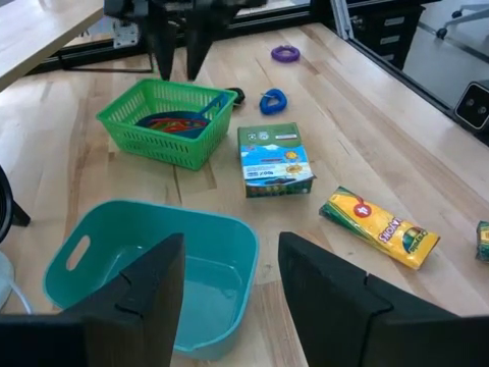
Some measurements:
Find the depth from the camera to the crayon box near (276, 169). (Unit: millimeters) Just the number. 351
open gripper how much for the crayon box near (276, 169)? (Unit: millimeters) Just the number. 72
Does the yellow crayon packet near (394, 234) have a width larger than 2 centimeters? Yes.
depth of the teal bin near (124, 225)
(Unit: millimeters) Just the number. 308
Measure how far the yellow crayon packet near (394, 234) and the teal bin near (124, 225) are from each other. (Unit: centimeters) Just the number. 24.1
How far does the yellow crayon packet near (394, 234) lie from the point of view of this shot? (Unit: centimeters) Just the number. 28.6
